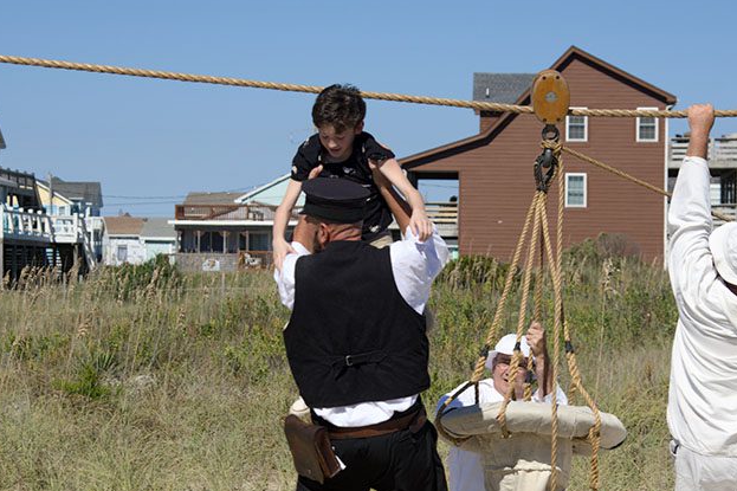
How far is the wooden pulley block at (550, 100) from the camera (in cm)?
459.0
